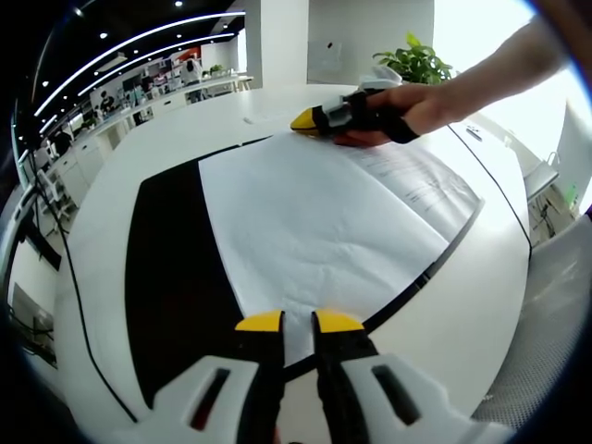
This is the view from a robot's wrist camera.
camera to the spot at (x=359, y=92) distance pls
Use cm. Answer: 22.4
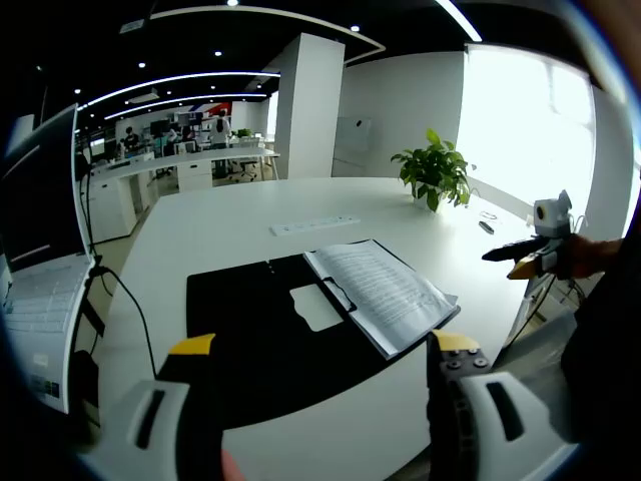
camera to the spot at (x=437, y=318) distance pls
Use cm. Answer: 32.8
